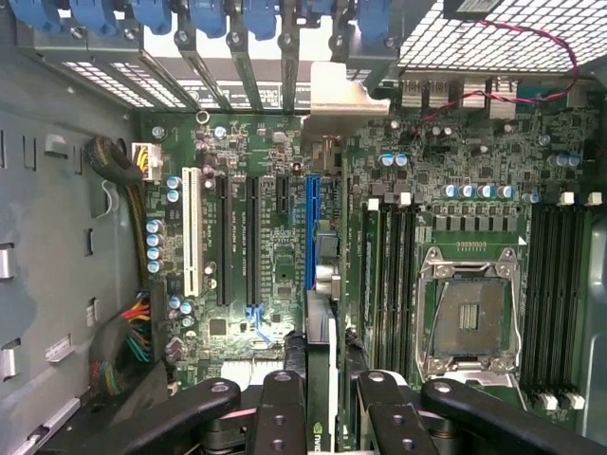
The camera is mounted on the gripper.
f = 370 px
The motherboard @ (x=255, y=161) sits 25.7 cm from the camera.
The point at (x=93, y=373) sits 19.6 cm from the camera.
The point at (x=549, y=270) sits 27.0 cm from the camera.
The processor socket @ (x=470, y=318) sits 27.2 cm from the camera.
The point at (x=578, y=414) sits 28.3 cm from the camera.
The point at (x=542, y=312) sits 27.2 cm from the camera.
